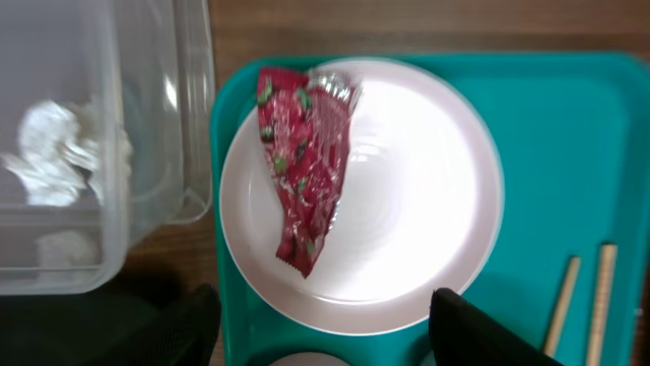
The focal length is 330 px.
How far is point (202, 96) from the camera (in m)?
0.22
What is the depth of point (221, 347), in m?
0.26
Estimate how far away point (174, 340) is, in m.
0.07
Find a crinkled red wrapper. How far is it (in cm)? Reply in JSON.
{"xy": [306, 115], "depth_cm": 19.3}
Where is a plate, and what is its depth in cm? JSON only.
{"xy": [411, 237], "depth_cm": 23.8}
